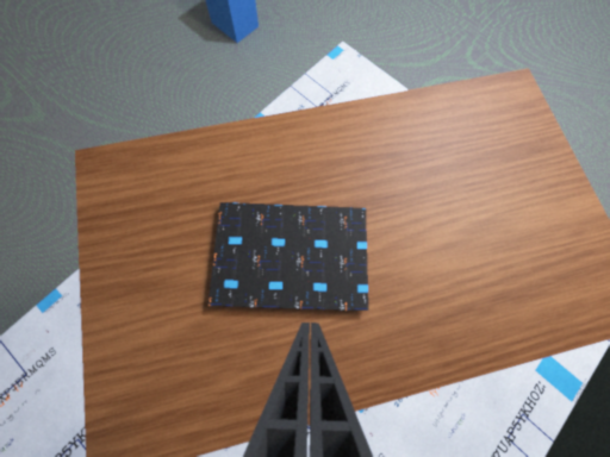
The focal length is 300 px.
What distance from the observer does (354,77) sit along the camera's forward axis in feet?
1.469

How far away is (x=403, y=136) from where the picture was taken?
1.387 feet

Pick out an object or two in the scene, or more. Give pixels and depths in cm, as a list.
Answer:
- book (290,257): 35.7 cm

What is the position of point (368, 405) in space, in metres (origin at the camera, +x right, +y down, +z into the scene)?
(0.070, 0.195, 0.328)

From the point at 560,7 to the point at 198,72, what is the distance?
1.868 metres

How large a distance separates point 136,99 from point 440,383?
1515mm

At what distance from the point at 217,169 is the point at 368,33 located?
4.701ft

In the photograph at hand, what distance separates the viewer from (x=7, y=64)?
4.387 ft

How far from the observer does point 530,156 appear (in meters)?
0.420

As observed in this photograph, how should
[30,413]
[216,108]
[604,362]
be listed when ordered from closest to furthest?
[30,413] → [604,362] → [216,108]

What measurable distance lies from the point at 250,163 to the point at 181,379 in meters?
0.272

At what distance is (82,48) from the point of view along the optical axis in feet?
4.512

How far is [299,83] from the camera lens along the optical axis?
442 mm

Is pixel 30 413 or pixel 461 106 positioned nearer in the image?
pixel 30 413

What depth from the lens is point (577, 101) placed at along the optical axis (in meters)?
1.384

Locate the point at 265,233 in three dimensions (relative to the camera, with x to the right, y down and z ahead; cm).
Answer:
(-4.9, 0.7, 36.4)

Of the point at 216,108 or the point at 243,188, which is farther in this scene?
the point at 216,108

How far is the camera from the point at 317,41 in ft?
4.697
